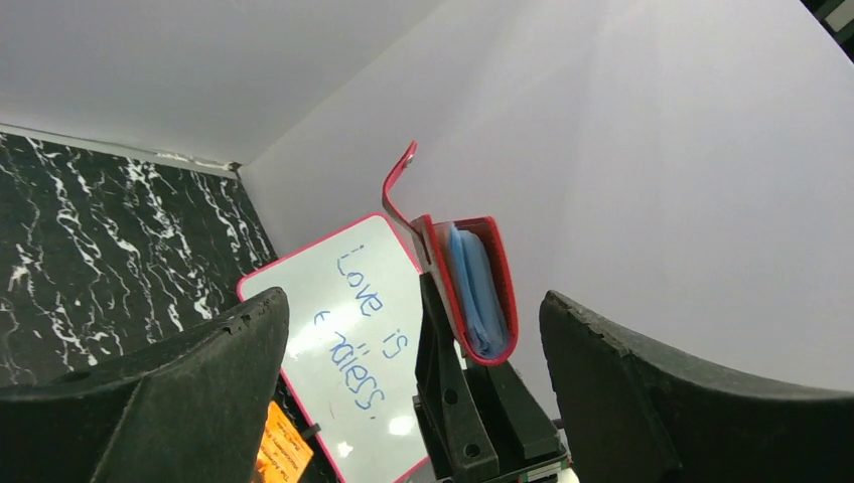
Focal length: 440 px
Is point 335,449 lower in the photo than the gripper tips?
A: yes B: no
A
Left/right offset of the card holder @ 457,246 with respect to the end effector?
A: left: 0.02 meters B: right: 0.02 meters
B
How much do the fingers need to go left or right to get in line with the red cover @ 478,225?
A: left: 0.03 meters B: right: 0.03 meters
B
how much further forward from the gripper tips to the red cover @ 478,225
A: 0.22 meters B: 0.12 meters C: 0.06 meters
C
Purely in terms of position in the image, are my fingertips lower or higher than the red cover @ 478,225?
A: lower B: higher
A
